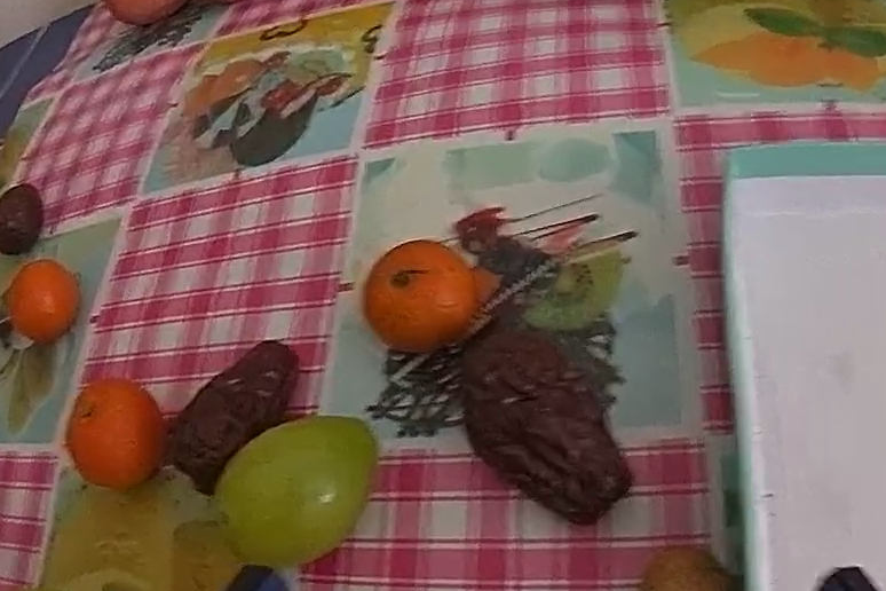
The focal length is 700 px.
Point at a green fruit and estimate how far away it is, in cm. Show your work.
Position in the image: (292, 491)
Opposite edges: (281, 425), (322, 554)
Size in the image = √((322 − 281)² + (554 − 425)²) = 135 px
Actual size ≈ 3.7 cm
Distance from the camera = focal length × actual size ÷ size in the image = 700 × 3.7 ÷ 135 = 19.2 cm
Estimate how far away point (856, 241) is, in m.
0.212
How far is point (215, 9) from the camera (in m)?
0.361
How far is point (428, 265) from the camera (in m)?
0.204
